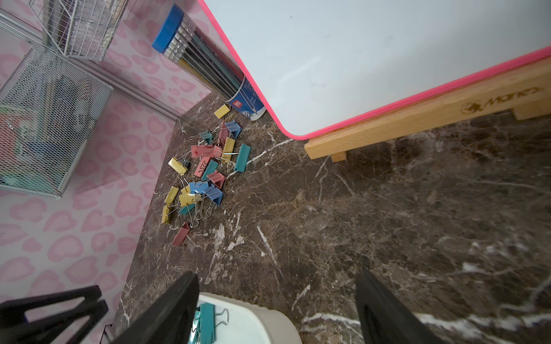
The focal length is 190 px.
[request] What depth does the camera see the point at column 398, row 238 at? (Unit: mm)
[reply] I'd say 184 mm.
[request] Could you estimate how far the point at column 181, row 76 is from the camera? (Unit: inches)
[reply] It's about 26.0 in away.
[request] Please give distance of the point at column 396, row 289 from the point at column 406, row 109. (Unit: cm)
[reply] Estimated: 14.7 cm.
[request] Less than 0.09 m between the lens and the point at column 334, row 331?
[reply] No.
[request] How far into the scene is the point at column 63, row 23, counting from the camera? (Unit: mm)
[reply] 510 mm or so.
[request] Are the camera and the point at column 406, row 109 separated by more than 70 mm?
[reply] Yes.
